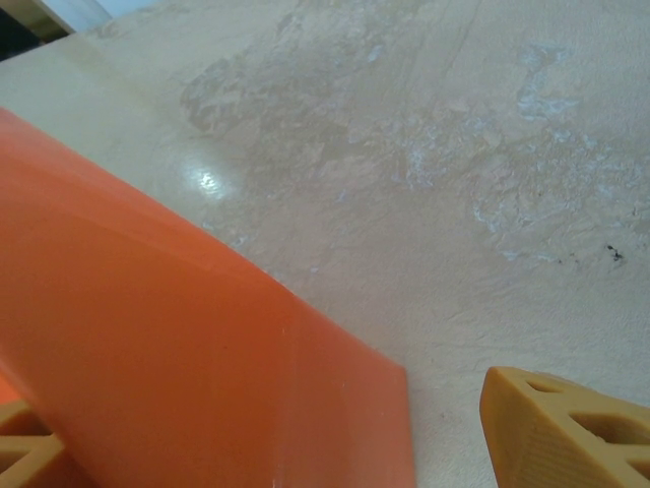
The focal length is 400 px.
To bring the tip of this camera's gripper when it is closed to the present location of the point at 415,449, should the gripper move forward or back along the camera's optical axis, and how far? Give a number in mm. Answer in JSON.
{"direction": "forward", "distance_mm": 109}

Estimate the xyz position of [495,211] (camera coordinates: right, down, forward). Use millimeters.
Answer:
(99, -17, 229)

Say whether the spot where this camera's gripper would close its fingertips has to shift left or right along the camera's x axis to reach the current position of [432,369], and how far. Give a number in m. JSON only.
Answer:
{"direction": "right", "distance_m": 0.058}

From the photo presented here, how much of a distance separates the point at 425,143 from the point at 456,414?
0.161 m

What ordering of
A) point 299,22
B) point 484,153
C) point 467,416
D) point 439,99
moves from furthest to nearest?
point 299,22
point 439,99
point 484,153
point 467,416

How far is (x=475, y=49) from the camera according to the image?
10.60 inches

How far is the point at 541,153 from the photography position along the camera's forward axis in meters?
0.231

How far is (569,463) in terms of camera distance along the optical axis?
0.063 metres

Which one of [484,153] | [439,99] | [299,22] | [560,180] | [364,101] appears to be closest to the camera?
[560,180]

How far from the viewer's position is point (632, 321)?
189 millimetres

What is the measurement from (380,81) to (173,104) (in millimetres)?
193

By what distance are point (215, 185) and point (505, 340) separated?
0.743ft

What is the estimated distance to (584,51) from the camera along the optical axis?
0.242m

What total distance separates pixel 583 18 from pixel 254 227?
0.824 feet

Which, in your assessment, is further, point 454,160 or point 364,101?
point 364,101

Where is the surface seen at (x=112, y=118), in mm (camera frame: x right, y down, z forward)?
(-205, -120, 387)

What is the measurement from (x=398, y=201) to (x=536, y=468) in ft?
0.629

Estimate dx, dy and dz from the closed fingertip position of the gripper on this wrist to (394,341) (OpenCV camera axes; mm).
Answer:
(40, 22, 131)

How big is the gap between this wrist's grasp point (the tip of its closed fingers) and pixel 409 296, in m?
0.145

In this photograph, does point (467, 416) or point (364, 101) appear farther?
point (364, 101)

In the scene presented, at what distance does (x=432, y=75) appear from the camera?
0.901 feet

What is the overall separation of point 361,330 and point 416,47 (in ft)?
0.672

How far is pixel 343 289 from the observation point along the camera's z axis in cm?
24.6

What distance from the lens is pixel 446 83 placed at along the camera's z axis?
269mm

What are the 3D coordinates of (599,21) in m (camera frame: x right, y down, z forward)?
(0.171, -0.135, 0.245)

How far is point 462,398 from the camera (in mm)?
204

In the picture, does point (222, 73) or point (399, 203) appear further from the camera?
point (222, 73)
